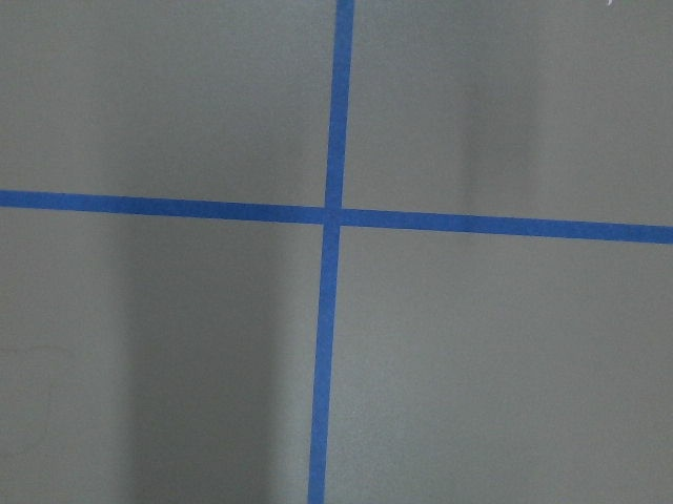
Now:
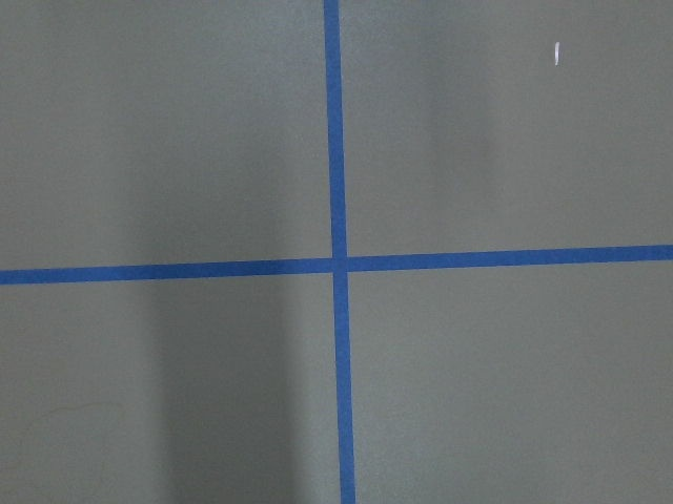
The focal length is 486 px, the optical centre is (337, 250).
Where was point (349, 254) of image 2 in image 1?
[344, 206]
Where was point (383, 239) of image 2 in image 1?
[384, 192]
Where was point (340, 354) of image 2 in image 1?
[323, 317]
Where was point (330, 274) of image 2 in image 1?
[321, 226]
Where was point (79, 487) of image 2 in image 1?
[22, 436]
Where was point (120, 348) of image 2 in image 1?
[76, 287]
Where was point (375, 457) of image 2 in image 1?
[352, 434]
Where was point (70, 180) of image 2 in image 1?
[32, 89]
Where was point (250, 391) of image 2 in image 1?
[219, 349]
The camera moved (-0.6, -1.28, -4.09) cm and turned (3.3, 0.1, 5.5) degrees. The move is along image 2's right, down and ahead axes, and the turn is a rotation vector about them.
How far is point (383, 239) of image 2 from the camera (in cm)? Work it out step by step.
Same point in image 1: (384, 192)
Lens distortion: small
Corrected for the turn = (384, 192) rotated by (-3.3, -0.1, -5.5) degrees = (378, 216)
Parallax in y = 216 - 239 = -23 px
Pixels from centre = 216 - 250 = -34 px
Depth = (focal length * move down - pixels from centre * move ahead) / parallax = (486 * (-1.28) - (-34) * (-4.09)) / (-23) = (-622.08 - 139.06) / (-23) = -761.14 / (-23) = 33.1 cm
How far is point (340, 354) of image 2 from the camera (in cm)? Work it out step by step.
Same point in image 1: (323, 317)
Lens distortion: small
Corrected for the turn = (323, 317) rotated by (-3.3, -0.1, -5.5) degrees = (330, 347)
Parallax in x = 330 - 340 = -10 px
Pixels from centre = 330 - 337 = -7 px
Depth = (focal length * move right - pixels from centre * move ahead) / parallax = (486 * (-0.6) - (-7) * (-4.09)) / (-10) = (-291.6 - 28.63) / (-10) = -320.23 / (-10) = 32.0 cm
